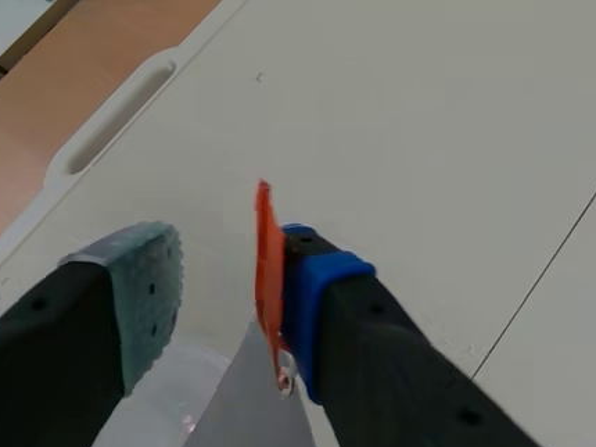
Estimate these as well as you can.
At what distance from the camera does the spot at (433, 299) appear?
Roughly 263mm
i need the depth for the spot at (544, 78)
Roughly 302mm
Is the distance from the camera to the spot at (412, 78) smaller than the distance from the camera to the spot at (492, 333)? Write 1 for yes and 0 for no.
0
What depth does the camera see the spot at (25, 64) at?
Roughly 767mm
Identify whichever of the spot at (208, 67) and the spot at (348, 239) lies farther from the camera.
The spot at (208, 67)
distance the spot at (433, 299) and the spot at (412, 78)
Roughly 135mm
